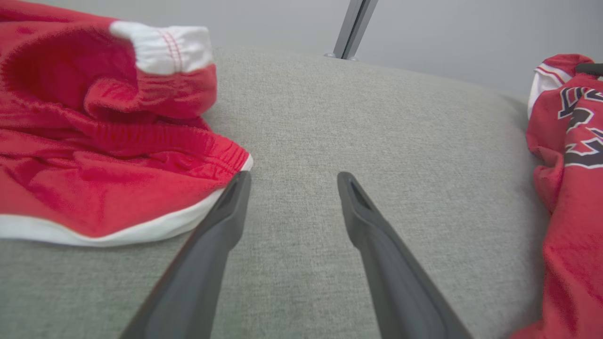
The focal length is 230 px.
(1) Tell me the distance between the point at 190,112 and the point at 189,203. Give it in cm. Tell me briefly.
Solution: Straight line: 4.8 centimeters.
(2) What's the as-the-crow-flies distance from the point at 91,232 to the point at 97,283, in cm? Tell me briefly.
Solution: Roughly 2.9 centimeters in a straight line.
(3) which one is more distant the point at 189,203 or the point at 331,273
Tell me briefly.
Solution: The point at 331,273.
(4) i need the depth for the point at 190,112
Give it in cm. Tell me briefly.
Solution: The point at 190,112 sits about 12.2 centimeters away.
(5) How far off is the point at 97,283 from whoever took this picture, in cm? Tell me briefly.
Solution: 10.7 centimeters or so.
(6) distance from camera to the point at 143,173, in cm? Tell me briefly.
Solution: It's 11.3 centimeters away.
